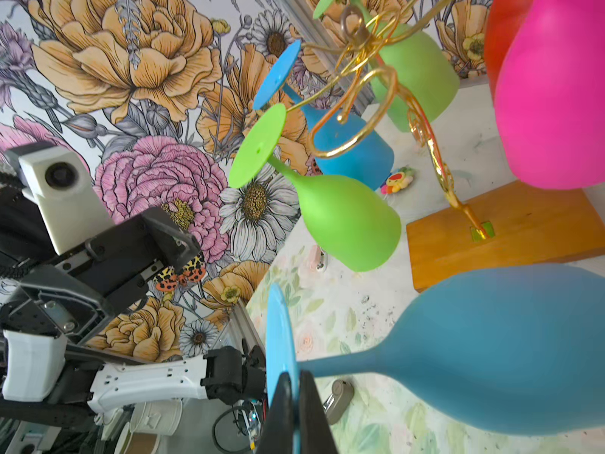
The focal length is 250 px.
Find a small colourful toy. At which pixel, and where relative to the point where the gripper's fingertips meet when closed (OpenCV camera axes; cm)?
[397, 180], offset (20.1, -14.3, 44.6)

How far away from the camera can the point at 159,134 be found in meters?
0.621

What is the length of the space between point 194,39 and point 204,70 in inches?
2.32

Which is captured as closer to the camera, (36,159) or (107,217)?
(36,159)

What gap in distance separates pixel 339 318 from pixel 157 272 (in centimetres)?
35.1

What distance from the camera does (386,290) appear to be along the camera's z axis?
45.6cm

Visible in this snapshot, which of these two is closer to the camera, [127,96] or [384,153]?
[384,153]

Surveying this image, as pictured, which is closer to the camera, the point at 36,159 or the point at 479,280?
the point at 479,280

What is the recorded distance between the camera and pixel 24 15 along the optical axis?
48.0cm

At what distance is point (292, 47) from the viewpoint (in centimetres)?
26.7

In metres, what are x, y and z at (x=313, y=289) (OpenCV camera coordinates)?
(0.025, 0.140, 0.594)

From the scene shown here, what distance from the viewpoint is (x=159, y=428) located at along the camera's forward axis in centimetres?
71.3

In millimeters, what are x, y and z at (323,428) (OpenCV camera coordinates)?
(5, 49, 64)

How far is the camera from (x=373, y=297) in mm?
469

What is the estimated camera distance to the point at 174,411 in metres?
0.737

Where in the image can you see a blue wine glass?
[529,346]

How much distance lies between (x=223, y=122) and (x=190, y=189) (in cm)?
18.8

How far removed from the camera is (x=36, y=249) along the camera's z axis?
0.246 m

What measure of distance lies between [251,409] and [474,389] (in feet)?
1.852
